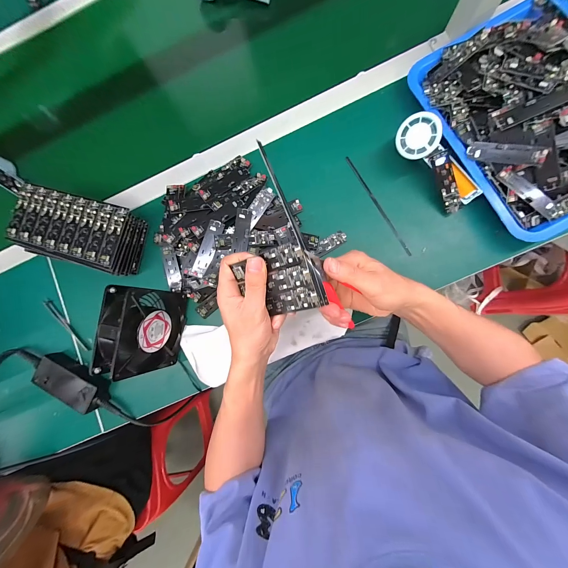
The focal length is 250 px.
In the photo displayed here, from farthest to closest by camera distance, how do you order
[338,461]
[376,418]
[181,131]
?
[181,131] > [376,418] > [338,461]

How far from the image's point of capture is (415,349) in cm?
55.9

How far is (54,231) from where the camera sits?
1.314 ft

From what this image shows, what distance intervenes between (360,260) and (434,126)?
232 mm

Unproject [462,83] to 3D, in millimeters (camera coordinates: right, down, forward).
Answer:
(261, -293, 364)

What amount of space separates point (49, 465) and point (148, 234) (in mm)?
661

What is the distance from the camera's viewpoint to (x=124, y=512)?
23.40 inches

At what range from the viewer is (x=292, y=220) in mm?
262

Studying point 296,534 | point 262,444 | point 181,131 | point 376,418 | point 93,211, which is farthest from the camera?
point 181,131

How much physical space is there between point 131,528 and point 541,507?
2.802 feet

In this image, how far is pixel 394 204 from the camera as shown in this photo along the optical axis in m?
0.40

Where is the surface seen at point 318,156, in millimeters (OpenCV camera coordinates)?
(61, -226, 440)

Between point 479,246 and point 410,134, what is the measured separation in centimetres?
20.3

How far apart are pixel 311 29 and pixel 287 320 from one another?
0.76 meters

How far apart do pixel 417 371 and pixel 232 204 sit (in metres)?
0.42

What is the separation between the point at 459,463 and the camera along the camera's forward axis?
0.23 meters

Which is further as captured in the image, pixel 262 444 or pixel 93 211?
pixel 93 211

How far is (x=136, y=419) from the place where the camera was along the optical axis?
42.8 cm

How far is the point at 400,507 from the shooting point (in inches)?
7.88

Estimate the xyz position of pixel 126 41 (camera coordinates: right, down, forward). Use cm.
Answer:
(-48.8, -75.2, 77.2)

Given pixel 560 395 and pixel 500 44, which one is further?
pixel 500 44

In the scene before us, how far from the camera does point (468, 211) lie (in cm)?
38.1
